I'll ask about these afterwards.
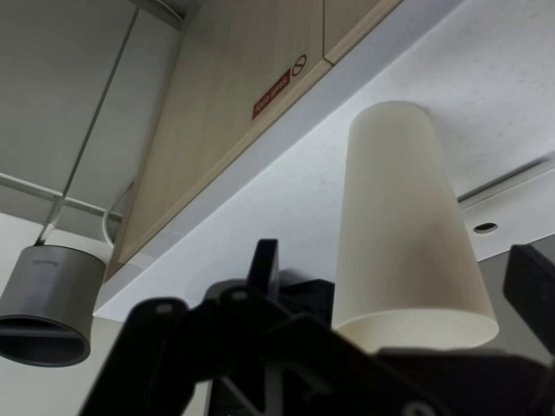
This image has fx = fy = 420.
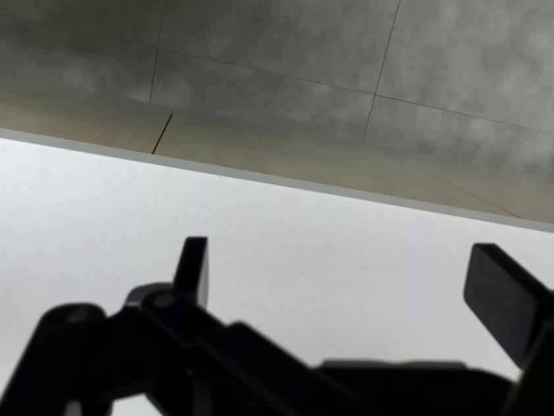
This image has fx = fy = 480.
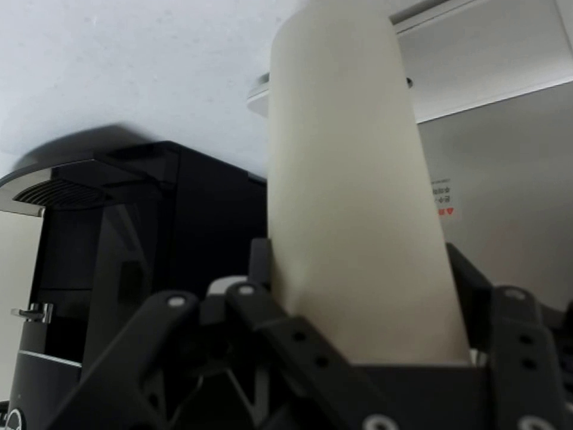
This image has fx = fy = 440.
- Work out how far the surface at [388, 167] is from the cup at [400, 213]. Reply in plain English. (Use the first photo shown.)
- approx 3.6 cm
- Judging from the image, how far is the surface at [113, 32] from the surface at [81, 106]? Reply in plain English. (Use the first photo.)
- My estimate is 22.3 cm.
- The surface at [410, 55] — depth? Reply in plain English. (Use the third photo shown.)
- 24.3 cm.
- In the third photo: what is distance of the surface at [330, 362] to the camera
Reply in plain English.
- The depth is 8.8 cm.
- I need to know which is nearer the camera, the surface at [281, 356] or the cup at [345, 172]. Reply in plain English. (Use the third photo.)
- The surface at [281, 356] is nearer.
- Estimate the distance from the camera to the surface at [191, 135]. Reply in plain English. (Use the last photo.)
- The depth is 40.1 cm.
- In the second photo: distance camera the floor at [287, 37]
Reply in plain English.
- 102.6 cm from the camera.
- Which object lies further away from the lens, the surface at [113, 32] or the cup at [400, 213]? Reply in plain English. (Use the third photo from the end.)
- The surface at [113, 32], I'd say.
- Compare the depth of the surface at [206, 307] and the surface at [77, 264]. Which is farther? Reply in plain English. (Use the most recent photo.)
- Farther: the surface at [77, 264]
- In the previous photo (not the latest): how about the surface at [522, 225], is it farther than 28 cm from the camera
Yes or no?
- Yes.
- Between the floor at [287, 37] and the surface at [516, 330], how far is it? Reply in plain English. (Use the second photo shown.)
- Close to 97.6 cm.
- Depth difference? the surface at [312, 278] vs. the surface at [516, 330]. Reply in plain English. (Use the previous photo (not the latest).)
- I'd say 35.9 cm.
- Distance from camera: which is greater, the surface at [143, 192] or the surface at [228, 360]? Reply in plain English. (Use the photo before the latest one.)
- The surface at [143, 192] is farther.
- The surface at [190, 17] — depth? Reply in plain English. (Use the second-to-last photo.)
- Maybe 98.8 cm.
